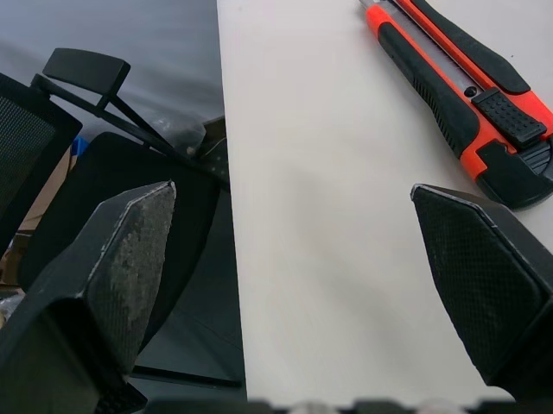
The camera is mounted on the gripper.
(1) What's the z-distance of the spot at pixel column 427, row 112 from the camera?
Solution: 7.1 inches
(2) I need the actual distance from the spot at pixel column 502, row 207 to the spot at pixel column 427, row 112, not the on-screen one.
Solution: 4.8 inches
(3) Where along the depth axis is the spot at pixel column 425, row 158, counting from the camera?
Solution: 6.7 inches
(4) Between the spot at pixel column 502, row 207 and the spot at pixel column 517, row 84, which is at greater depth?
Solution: the spot at pixel column 517, row 84
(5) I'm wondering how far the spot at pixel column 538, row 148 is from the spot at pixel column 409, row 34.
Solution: 4.0 inches
